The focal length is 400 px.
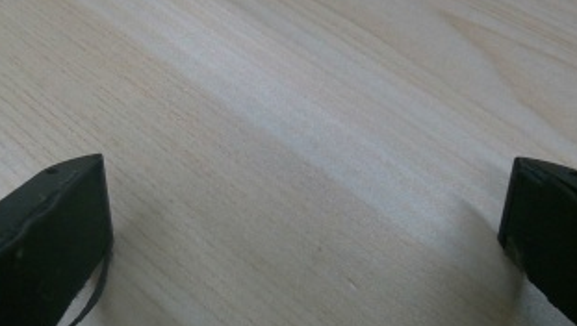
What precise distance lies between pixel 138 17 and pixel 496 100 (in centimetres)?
11.4

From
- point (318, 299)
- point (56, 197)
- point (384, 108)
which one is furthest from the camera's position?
point (384, 108)

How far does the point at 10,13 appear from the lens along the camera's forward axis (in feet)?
0.410

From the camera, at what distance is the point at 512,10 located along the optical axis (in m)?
0.135

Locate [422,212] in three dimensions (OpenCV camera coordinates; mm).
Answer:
(34, 12, 106)

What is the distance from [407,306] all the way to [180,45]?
0.097 metres

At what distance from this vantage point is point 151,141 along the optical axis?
110mm

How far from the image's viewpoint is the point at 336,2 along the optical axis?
13.3cm

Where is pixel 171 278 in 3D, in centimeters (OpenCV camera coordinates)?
(-2.8, 2.7, 9.6)

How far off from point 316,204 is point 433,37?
0.068 meters

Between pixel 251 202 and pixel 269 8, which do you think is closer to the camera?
pixel 251 202

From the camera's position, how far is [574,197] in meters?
0.070

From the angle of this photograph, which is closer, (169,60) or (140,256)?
(140,256)

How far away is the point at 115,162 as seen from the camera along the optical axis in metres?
0.107

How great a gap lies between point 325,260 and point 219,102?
0.053 metres

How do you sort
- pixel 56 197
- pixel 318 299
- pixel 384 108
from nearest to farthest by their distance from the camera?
pixel 56 197 → pixel 318 299 → pixel 384 108

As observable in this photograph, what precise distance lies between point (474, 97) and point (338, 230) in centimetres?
5.9

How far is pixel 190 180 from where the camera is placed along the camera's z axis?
0.106m

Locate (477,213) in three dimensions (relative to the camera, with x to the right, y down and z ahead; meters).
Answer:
(0.048, 0.013, 0.106)

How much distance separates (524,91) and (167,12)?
11.4cm

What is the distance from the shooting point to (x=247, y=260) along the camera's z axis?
0.099 metres

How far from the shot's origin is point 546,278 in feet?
0.258
